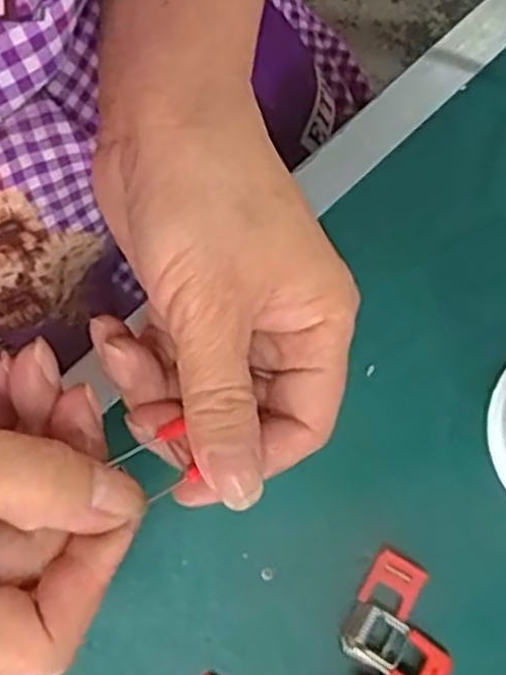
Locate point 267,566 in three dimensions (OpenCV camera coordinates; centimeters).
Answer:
(0.5, 8.0, 29.0)

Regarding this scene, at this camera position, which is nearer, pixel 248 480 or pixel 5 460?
pixel 5 460

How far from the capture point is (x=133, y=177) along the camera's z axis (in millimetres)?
231

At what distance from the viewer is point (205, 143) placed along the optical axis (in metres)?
0.22

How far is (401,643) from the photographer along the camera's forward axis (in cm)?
28.6

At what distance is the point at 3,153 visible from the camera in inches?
11.80

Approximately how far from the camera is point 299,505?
293 millimetres

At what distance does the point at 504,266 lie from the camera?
308 millimetres

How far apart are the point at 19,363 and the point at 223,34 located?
0.11m

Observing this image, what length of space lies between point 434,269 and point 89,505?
15.9cm

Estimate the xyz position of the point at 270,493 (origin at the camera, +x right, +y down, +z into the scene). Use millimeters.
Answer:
(6, 55, 294)

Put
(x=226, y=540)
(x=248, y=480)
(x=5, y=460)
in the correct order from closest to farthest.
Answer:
(x=5, y=460), (x=248, y=480), (x=226, y=540)

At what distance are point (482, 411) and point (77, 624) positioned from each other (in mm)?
164

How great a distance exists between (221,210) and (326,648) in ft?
0.52

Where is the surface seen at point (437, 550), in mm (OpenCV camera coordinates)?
(65, 74, 292)

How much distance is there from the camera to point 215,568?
0.29 metres

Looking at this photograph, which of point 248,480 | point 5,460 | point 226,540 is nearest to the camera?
point 5,460

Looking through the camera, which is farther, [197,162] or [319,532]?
[319,532]

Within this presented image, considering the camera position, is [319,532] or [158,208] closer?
[158,208]

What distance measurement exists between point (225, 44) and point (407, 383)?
0.14 meters

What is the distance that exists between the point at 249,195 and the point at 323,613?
0.15m

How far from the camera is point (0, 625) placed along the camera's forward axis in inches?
7.98

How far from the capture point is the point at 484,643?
28.9cm
